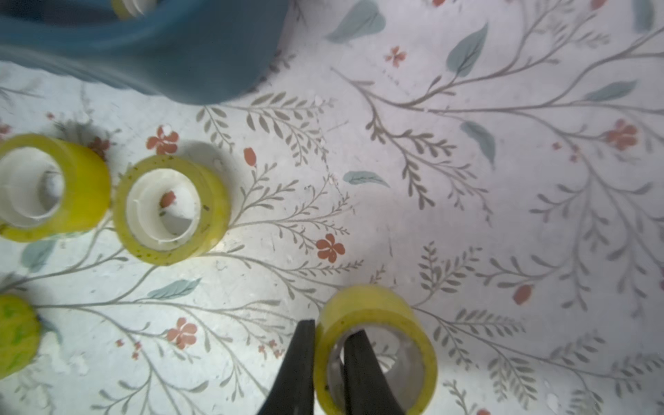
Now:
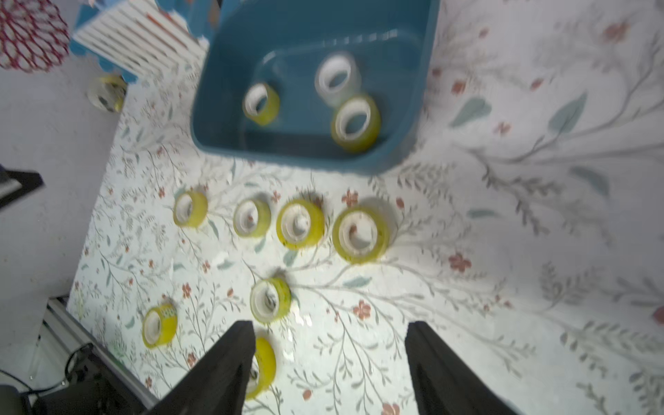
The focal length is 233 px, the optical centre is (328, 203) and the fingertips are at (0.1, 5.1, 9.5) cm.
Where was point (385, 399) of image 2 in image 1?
out of view
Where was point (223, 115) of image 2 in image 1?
out of view
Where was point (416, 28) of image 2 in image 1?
out of view
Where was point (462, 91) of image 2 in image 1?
out of view
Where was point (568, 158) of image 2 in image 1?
[462, 109]
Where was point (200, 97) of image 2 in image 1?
out of view
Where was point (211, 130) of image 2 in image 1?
out of view
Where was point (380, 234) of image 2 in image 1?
[207, 209]
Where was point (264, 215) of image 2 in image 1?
out of view
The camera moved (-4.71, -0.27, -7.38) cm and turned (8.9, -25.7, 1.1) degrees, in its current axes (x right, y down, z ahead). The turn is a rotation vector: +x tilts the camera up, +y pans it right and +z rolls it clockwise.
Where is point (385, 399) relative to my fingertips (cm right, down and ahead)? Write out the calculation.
Match in image 1: out of view, so can't triangulate
Estimated depth ≈ 18.7 cm
Right of the camera ≈ 4.6 cm
Down from the camera ≈ 14.7 cm
Offset = (right, down, depth) − fingertips = (4.6, 14.7, 18.7) − (0.1, 5.1, 9.5) = (4.5, 9.6, 9.2) cm
Would the fingertips close on that exact spot? no
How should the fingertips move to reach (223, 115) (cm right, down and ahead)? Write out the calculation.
Match in image 1: out of view, so can't triangulate
Estimated depth ≈ 27.9 cm
Right of the camera ≈ -12.6 cm
Down from the camera ≈ -9.8 cm
Offset = (right, down, depth) − fingertips = (-12.6, -9.8, 27.9) − (0.1, 5.1, 9.5) = (-12.7, -14.9, 18.4) cm
Would the fingertips close on that exact spot? no
